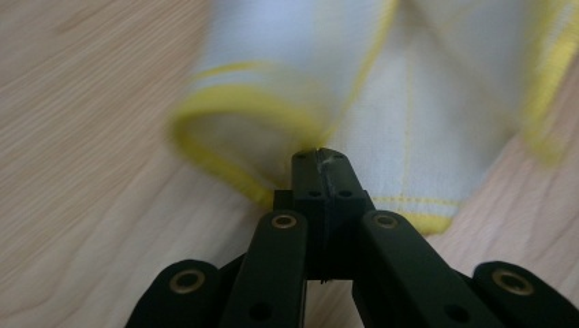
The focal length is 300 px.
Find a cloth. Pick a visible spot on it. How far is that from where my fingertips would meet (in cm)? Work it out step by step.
Where the fingertips would meet: pixel (314, 183), depth ~ 11.4 cm
Cloth: pixel (404, 84), depth ~ 12.3 cm
Forward = object depth - fingertip depth = 12.3 - 11.4 = 0.9 cm
Right of the fingertips ~ 3.9 cm
Down from the fingertips ~ -4.1 cm
Distance = sqrt(forward**2 + right**2 + down**2) = sqrt(0.9**2 + 3.9**2 + (-4.1)**2) = 5.7 cm
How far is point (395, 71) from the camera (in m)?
0.13
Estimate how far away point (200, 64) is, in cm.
13.8
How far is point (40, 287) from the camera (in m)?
0.10
